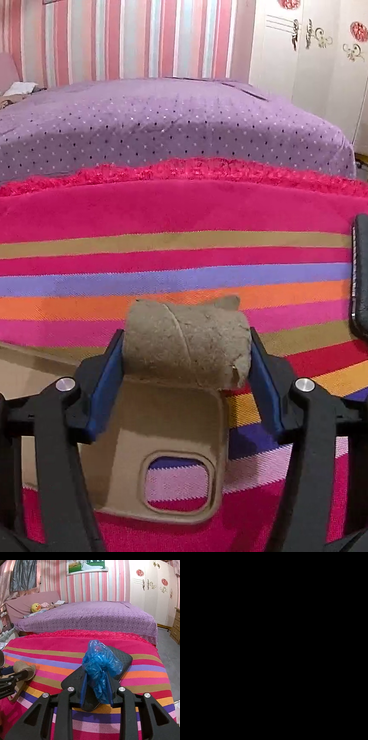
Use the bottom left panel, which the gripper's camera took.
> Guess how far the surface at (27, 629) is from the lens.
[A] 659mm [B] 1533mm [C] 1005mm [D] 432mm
C
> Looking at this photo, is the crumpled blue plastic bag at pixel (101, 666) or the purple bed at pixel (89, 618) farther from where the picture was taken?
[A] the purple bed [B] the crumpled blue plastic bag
A
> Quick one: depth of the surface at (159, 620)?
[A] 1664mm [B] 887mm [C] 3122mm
A
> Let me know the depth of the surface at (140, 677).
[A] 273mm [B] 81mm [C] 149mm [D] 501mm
C
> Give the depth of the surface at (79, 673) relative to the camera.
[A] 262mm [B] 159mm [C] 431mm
B
